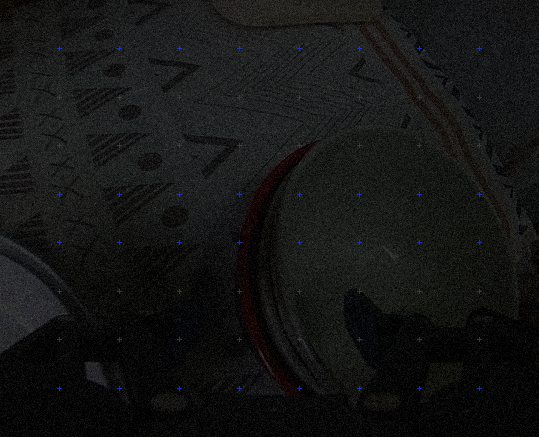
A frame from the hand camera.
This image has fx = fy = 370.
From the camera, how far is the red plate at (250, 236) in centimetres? Around 16.0 cm.
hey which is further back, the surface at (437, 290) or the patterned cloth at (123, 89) The patterned cloth at (123, 89).
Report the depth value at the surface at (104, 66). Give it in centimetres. Around 25.3 cm.
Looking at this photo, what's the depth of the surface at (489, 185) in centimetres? Around 36.4 cm.
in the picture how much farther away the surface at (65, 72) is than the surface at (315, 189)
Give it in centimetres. Around 5.5 cm.
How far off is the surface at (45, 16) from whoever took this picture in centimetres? Around 24.8 cm.
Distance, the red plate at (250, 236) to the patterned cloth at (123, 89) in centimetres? Around 17.6 cm.
